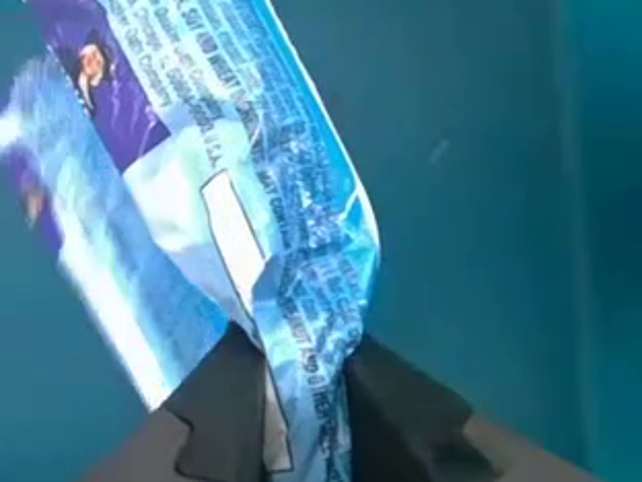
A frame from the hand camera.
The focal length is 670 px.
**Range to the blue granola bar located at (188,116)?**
about 9.5 centimetres

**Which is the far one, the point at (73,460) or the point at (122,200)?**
the point at (73,460)

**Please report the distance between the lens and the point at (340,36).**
about 19.1 centimetres

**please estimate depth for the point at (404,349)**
about 19.3 centimetres

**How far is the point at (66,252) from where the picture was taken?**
about 15.6 centimetres

